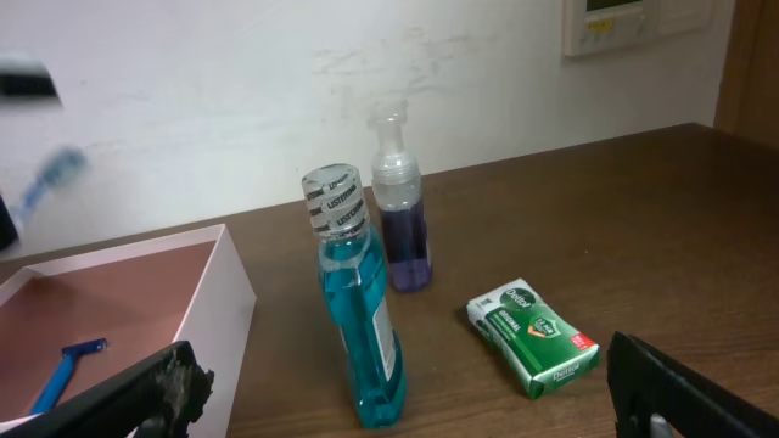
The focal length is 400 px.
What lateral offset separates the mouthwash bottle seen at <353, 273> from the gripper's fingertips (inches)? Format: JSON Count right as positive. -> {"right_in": -0.7}
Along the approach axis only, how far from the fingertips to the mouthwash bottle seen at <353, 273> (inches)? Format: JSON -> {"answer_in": 4.3}
